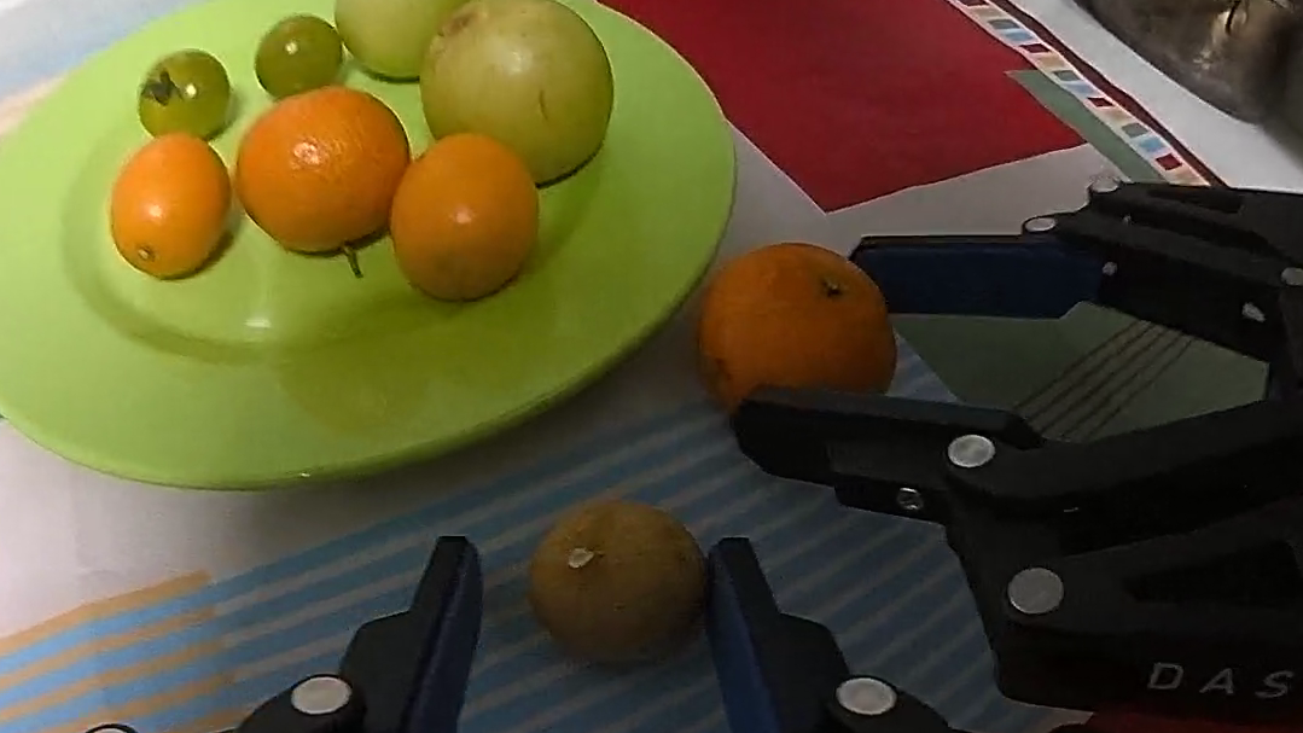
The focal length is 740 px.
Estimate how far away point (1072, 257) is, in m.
0.129
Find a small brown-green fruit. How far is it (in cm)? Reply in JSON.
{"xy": [620, 597], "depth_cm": 10.8}
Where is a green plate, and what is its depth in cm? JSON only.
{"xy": [34, 323], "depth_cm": 13.4}
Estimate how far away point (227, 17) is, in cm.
22.0
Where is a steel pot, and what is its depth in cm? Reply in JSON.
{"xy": [1181, 21], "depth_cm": 34.4}
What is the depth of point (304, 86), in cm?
20.0
